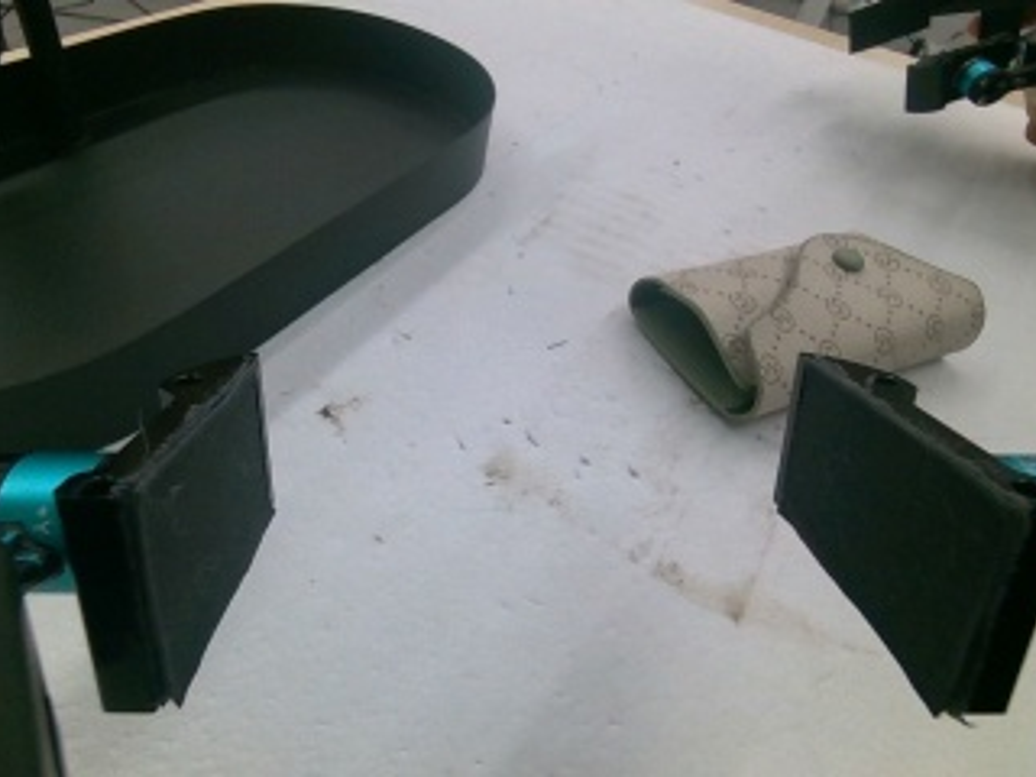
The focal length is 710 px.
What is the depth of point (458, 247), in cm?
27.4
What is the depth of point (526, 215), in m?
0.298
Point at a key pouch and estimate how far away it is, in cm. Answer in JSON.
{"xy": [843, 299], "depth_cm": 22.6}
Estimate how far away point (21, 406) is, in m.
0.162
